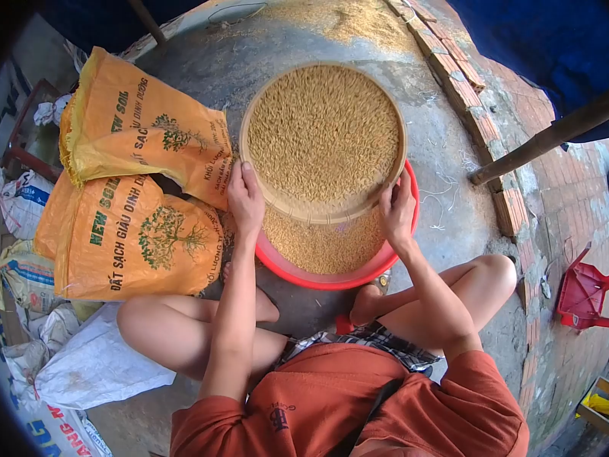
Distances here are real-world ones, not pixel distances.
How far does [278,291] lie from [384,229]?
0.419m

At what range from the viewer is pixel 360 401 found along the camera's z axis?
0.225 m

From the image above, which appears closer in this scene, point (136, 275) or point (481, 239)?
point (136, 275)

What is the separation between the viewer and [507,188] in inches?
23.29

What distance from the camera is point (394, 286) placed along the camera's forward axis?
65.8 cm

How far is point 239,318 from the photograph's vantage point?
0.350 m

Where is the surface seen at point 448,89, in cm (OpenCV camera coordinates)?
(59.4, -59.1, 71.8)

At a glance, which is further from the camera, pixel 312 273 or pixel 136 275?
pixel 312 273

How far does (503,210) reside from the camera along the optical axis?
1.996 ft

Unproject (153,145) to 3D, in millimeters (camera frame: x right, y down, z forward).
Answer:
(-354, -188, 436)

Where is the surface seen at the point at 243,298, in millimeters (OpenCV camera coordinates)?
(-101, 114, 363)

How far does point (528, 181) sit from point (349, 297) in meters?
0.927

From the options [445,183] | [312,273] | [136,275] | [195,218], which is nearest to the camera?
[136,275]

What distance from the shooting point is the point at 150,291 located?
0.466 metres

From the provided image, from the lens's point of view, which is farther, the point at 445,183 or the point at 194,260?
the point at 445,183

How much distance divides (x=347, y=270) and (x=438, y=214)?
1.199 ft

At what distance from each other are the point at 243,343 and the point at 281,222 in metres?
0.400

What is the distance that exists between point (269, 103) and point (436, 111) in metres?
0.758

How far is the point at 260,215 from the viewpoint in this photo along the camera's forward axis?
1.235ft

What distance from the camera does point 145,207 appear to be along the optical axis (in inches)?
17.42

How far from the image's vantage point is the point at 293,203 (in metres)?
0.408

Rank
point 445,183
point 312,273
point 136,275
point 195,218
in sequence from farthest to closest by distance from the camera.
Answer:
point 445,183, point 312,273, point 195,218, point 136,275

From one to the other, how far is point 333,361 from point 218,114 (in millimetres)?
848
